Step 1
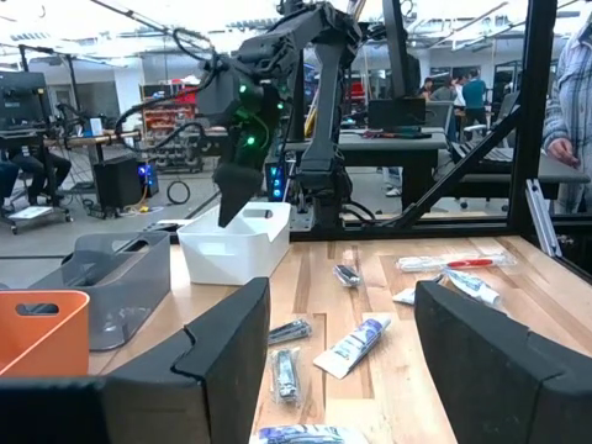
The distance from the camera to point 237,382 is 75 mm.
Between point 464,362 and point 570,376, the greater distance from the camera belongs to point 464,362.
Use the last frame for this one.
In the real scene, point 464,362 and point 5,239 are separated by 3486 mm, point to point.
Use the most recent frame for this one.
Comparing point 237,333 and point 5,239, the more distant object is point 5,239.
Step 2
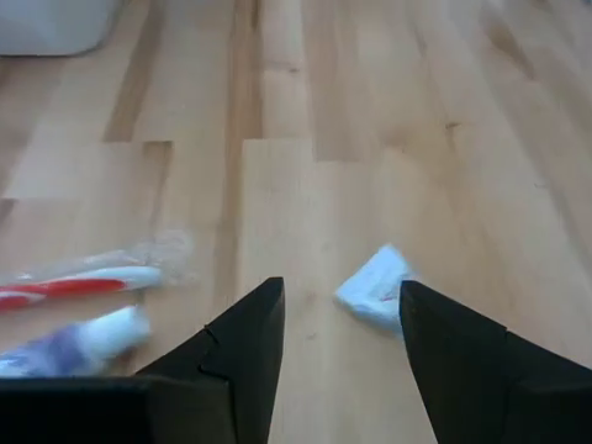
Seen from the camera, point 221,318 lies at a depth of 81 mm.
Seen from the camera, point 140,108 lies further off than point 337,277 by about 72 mm.
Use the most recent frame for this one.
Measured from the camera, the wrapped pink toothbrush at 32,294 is 183 mm away.
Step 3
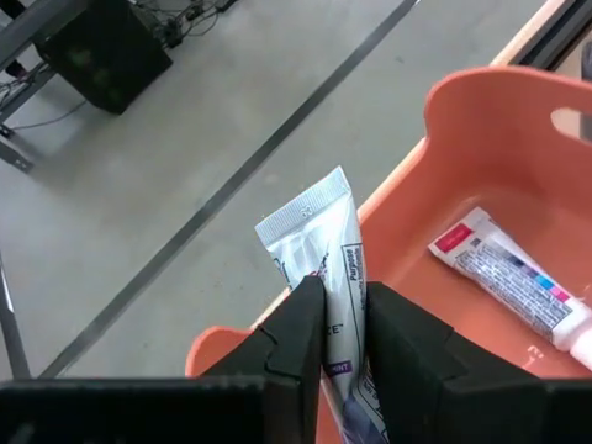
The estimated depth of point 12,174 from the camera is 2398 mm.
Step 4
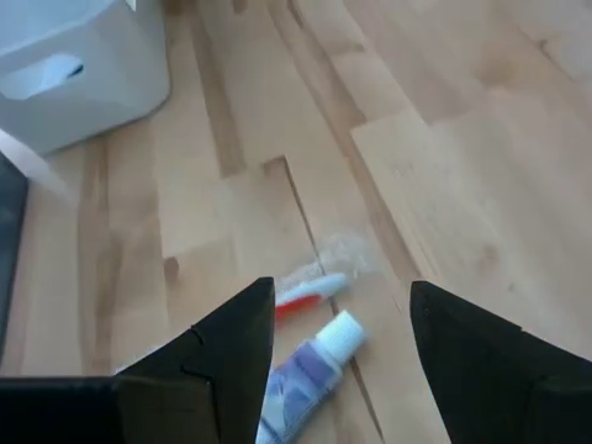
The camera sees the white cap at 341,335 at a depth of 167 mm.
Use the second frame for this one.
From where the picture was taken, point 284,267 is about 197 mm away.
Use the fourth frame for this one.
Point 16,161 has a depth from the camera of 324 mm.
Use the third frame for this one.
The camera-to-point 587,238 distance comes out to 194 mm.
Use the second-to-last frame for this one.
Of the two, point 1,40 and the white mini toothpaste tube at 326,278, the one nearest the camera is the white mini toothpaste tube at 326,278.
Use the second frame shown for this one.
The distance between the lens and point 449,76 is 292 mm.
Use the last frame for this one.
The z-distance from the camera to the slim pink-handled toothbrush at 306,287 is 195 mm.
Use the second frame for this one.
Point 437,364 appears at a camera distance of 82 mm.
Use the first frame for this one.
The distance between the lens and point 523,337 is 70 mm.
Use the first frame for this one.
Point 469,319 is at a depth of 79 mm.
